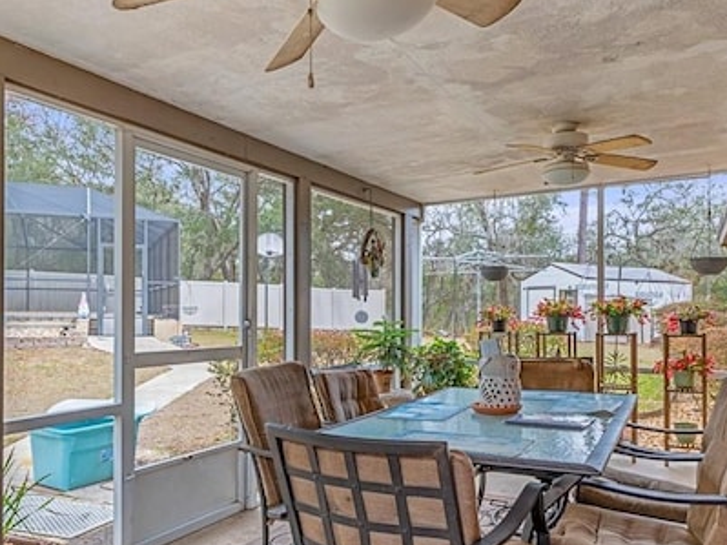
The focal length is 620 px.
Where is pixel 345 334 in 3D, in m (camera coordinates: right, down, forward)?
(-0.16, 0.53, 5.19)

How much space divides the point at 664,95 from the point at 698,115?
49 cm

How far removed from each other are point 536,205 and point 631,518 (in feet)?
13.1

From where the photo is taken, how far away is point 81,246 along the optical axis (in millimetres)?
3035

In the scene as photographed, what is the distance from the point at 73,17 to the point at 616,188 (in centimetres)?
467

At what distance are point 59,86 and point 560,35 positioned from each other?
7.25 feet

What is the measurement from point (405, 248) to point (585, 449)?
163 inches

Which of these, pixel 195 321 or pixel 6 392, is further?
pixel 195 321

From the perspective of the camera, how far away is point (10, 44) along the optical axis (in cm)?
265

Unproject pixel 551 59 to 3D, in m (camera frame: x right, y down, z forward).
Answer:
(0.85, -0.96, 2.93)

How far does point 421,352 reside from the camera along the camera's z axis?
551 centimetres

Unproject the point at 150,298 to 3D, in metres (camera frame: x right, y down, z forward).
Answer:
(-1.18, 0.14, 3.40)

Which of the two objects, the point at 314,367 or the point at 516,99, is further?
the point at 314,367

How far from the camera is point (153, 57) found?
2.86m

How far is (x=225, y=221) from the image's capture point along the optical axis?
396cm

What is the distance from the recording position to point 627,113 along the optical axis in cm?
368

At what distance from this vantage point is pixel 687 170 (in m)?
5.11

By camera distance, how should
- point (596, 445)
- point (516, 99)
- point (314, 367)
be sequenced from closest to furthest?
point (596, 445) → point (516, 99) → point (314, 367)

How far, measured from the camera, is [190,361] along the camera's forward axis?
363 centimetres

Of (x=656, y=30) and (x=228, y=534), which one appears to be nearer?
(x=656, y=30)

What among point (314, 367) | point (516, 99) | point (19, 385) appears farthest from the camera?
point (314, 367)

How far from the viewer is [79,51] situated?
2.78 m

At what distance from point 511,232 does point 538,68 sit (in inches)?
127
